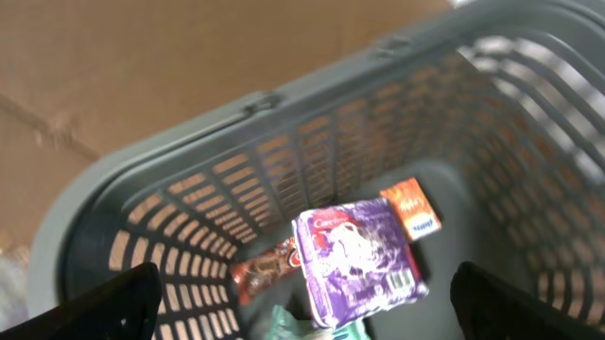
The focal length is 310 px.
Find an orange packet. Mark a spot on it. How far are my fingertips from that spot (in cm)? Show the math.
Where the fingertips would meet: at (301, 279), depth ~ 9.5 cm
Orange packet: at (419, 220), depth ~ 38.9 cm
Ahead = object depth - fingertip depth = 38.9 - 9.5 = 29.4 cm
Right of the fingertips ~ 14.6 cm
Down from the fingertips ~ 3.0 cm
Straight-line distance = sqrt(ahead**2 + right**2 + down**2) = sqrt(29.4**2 + 14.6**2 + 3.0**2) = 33.0 cm
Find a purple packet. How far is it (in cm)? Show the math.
Position in the image: (364, 280)
Edge pixels: (338, 206), (373, 312)
Size in pixels = sqrt((373 - 338)**2 + (312 - 206)**2) = 112 px
Actual size ~ 11.7 cm
Depth = focal length * actual size / size in pixels = 310 * 11.7 / 112 = 32.4 cm
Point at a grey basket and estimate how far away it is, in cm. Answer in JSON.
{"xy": [479, 122], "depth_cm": 35.2}
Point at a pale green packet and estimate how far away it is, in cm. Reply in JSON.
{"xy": [285, 322], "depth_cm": 35.2}
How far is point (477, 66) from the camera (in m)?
0.286
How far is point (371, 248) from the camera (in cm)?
33.3
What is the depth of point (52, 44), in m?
0.452
